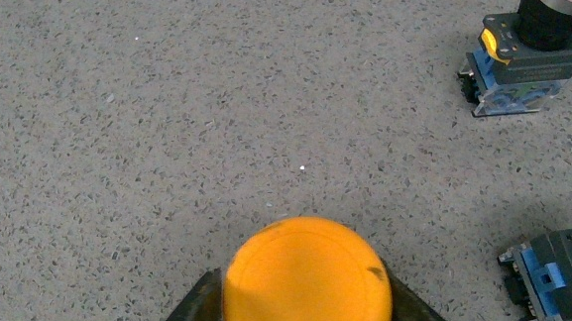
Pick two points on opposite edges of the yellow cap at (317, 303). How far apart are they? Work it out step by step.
Actual size ≈ 3.6 cm
Edges: (223, 303), (391, 303)
Apparent size = 391 - 223 = 168 px
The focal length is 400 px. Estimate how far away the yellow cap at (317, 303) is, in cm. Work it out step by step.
Distance = focal length × actual size / apparent size = 400 × 3.6 / 168 = 8.6 cm
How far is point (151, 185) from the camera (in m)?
0.188
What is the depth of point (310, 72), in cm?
21.3
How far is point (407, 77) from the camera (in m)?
0.208
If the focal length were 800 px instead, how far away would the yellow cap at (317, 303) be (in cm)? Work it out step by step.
Distance = focal length × actual size / apparent size = 800 × 3.6 / 168 = 17.1 cm
